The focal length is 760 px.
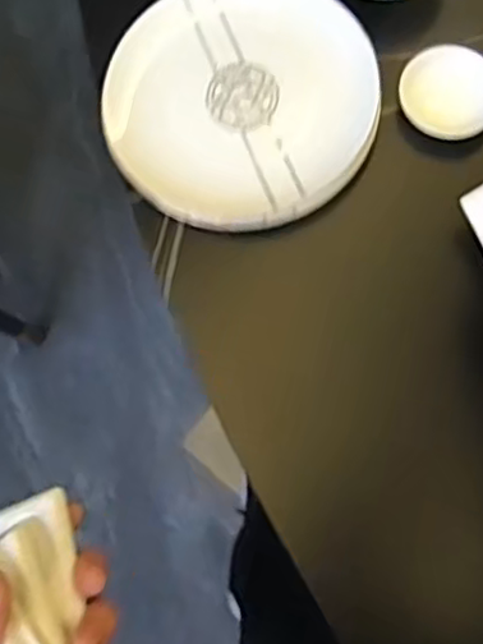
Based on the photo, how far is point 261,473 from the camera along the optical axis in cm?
87.0

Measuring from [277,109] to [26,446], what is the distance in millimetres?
940

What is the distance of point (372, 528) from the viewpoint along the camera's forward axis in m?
0.85

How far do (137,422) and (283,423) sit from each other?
0.50 m

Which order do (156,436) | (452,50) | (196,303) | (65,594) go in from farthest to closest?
(156,436) > (196,303) > (452,50) > (65,594)

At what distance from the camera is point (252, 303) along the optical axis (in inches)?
32.97

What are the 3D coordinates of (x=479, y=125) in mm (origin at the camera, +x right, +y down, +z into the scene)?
(173, -141, 526)

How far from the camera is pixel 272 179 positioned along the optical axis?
1.775 feet

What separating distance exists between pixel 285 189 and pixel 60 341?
0.89 m

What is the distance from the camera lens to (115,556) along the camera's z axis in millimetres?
1276

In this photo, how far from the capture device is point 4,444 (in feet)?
4.46

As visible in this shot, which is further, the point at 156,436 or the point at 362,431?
the point at 156,436

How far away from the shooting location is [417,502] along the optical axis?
83.5 centimetres

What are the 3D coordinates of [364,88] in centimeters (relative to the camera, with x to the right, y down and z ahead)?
(9.0, -17.0, 53.5)

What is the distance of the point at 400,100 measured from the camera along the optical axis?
53.6cm

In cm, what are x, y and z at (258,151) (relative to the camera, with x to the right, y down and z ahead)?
(1.2, -12.5, 54.6)

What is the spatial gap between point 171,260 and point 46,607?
0.25 metres

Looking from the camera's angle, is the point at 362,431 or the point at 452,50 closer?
the point at 452,50

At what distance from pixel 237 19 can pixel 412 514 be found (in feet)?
1.77

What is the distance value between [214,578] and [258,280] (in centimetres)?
62.6

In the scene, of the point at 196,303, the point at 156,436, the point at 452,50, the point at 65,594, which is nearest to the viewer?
the point at 65,594

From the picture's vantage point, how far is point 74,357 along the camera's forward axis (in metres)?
1.34

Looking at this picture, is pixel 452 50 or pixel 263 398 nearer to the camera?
pixel 452 50
